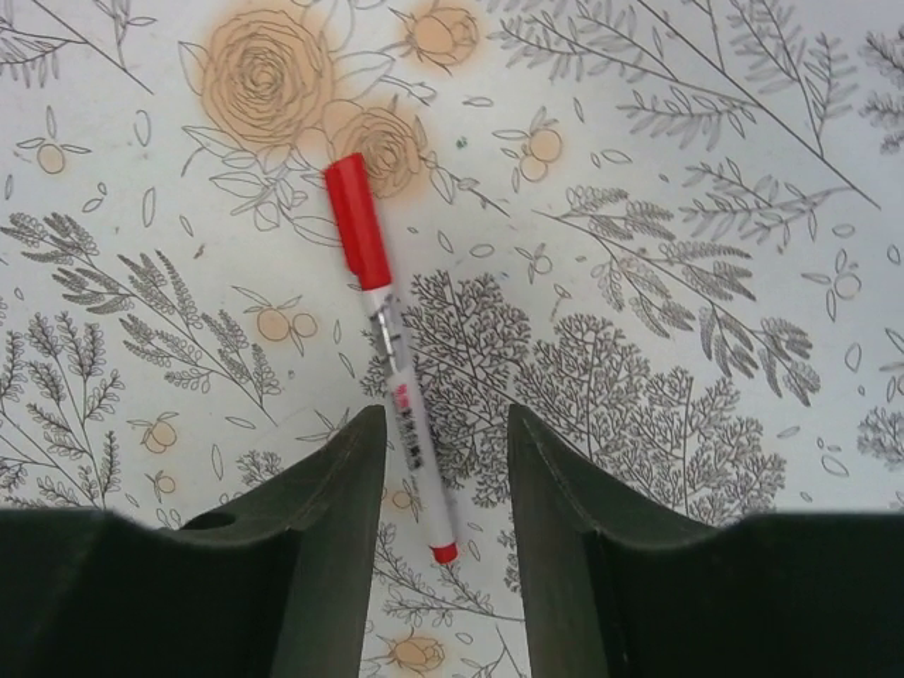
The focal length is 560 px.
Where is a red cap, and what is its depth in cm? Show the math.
Pixel: (346, 175)
Endpoints: (342, 159), (372, 288)
Size in pixels = √((372 - 342)² + (288 - 159)²) = 132 px
Physical size ≈ 4.0 cm
Distance from the camera = focal length · physical size / size in pixels = 560 · 4.0 / 132 = 17.0 cm
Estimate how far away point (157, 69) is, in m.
0.171
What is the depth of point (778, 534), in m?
0.036
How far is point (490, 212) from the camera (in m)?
0.176
